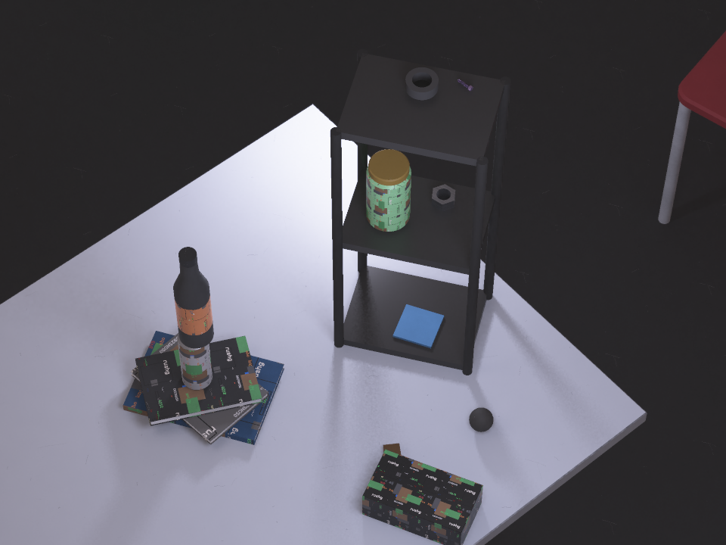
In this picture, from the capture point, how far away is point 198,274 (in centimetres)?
355.7

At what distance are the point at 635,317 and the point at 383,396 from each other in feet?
4.140

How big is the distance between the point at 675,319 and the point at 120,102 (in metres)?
1.460

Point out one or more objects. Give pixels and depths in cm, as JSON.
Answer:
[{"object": "bottle", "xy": [193, 302], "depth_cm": 357.9}, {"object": "book", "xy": [189, 403], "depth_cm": 378.4}]

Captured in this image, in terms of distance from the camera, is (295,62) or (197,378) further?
(295,62)

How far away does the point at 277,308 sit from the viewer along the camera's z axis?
12.961 feet

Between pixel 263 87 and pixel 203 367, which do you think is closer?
pixel 203 367

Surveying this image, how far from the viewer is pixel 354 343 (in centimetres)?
389.1

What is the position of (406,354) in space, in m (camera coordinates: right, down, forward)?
(0.078, 0.147, 3.878)

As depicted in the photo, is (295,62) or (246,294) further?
(295,62)

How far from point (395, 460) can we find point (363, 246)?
37.0 cm

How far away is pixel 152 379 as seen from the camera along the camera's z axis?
3.812 meters

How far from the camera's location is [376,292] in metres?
3.951

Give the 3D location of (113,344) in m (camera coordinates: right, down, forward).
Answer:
(-0.451, 0.130, 3.904)

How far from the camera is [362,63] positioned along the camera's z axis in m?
3.499

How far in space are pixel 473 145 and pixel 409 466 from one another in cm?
60.7

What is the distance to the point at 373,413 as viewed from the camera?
3.819 m

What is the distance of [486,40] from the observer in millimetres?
5444
